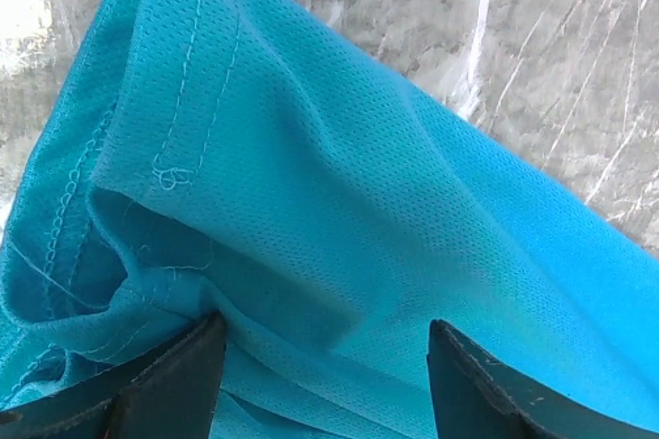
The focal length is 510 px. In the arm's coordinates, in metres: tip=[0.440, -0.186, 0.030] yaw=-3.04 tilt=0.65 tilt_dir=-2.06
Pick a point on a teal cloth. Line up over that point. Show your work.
Teal cloth: pixel (232, 163)
Spot straight below the gripper: (320, 324)
Offset right in the picture ≈ -0.023 m
Offset up in the picture ≈ 0.050 m
Picture right, in the arm's axes = (cos(yaw), sin(yaw)) = (cos(-3.04), sin(-3.04)) = (-0.995, -0.101)
Picture up, in the arm's axes = (-sin(yaw), cos(yaw)) = (0.101, -0.995)
Move = offset right * picture right + offset up * picture up = -0.023 * (-0.995, -0.101) + 0.050 * (0.101, -0.995) = (0.028, -0.047) m
New position = tip + move = (0.440, -0.186) + (0.028, -0.047) = (0.468, -0.233) m
Distance to move = sqrt(0.028^2 + (-0.047)^2) = 0.055 m
Lined up before moving (within 0.02 m)? 0.055 >= 0.02, so no
